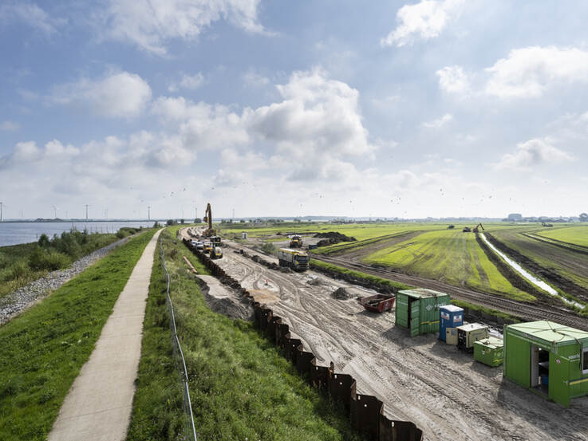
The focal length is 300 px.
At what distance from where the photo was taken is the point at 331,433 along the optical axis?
10451 mm

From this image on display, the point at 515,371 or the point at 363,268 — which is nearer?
the point at 515,371

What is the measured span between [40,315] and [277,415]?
2065 centimetres

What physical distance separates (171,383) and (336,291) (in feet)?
74.8

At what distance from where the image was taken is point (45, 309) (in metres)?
22.8

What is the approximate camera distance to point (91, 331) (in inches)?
633

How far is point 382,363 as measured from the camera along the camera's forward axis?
17.2 meters

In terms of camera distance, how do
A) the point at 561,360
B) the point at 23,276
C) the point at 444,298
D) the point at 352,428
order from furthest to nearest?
the point at 23,276, the point at 444,298, the point at 561,360, the point at 352,428

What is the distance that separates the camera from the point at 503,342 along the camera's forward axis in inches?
642

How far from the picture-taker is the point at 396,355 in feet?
60.2

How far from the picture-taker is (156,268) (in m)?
36.8

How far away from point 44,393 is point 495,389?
19.2 meters

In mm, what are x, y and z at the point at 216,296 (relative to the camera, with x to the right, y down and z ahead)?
(-6836, 6754, 26389)

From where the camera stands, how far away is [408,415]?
12661 millimetres

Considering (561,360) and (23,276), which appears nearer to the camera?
(561,360)

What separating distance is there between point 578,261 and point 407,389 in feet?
188

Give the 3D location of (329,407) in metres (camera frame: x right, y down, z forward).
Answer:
(1.45, 7.58, 12.12)

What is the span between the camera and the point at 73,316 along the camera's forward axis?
62.3 feet

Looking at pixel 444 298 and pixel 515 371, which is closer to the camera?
pixel 515 371

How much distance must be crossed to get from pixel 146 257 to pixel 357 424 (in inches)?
1801

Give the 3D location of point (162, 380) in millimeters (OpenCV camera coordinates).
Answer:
(-4822, 5899, 10928)

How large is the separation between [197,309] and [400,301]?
15.1m

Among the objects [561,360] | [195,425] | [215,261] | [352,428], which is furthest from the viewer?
[215,261]
